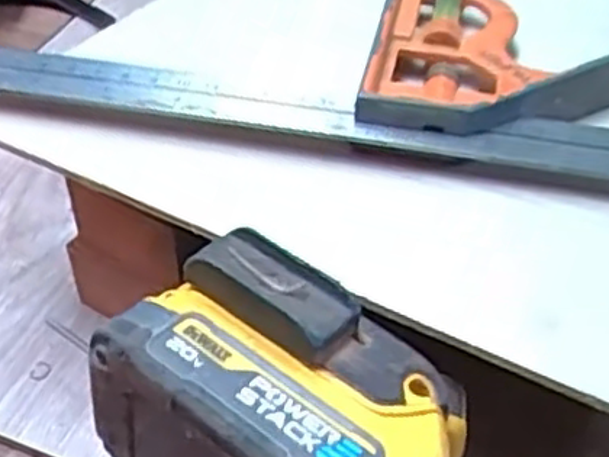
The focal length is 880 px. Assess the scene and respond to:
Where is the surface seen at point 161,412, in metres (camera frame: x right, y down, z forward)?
(-0.037, 0.048, 0.223)

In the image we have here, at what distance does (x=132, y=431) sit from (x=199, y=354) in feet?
0.117

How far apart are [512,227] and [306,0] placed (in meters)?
0.211

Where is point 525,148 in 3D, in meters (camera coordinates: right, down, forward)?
(0.069, -0.024, 0.285)

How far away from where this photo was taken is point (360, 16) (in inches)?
18.34

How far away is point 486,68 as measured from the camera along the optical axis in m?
0.326

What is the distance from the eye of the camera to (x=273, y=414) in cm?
21.5

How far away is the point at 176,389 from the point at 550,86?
16.2cm

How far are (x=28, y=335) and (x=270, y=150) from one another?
0.430 ft

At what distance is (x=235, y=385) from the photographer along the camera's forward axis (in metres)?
0.221

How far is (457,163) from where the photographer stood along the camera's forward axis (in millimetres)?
288

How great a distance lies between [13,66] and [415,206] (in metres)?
0.147

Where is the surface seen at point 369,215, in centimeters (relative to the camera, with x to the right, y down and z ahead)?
(2.1, -0.4, 30.1)

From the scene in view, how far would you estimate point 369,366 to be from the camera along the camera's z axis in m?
0.231

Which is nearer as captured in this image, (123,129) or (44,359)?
(123,129)

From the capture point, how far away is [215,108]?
11.49 inches

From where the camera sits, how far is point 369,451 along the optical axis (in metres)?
0.210

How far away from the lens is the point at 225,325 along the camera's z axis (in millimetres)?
236

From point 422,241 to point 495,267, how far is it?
28 mm
